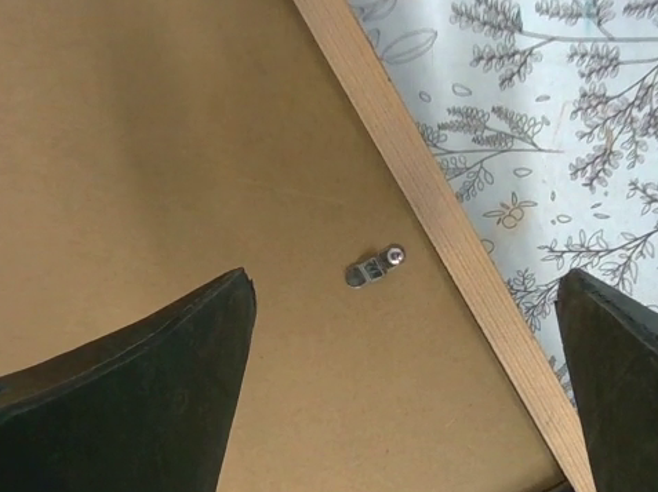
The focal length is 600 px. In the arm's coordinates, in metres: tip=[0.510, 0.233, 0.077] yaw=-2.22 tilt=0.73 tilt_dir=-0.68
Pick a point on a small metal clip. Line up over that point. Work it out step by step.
Small metal clip: pixel (366, 272)
Going straight down, the gripper lands at: (401, 232)
Error right in the image ≈ -0.013 m
Error up in the image ≈ -0.013 m
Image right, in the arm's axes = (cos(yaw), sin(yaw)) = (cos(-2.22), sin(-2.22)) = (-0.605, -0.797)
Image up, in the arm's axes = (-sin(yaw), cos(yaw)) = (0.797, -0.605)
Move = error right * image right + error up * image up = -0.013 * (-0.605, -0.797) + (-0.013) * (0.797, -0.605) = (-0.002, 0.018) m
Target = tip + move = (0.510, 0.233) + (-0.002, 0.018) = (0.508, 0.251) m
Length of the move = sqrt((-0.002)^2 + 0.018^2) = 0.018 m
Already lined up (within 0.02 m)? 0.018 < 0.02, so yes
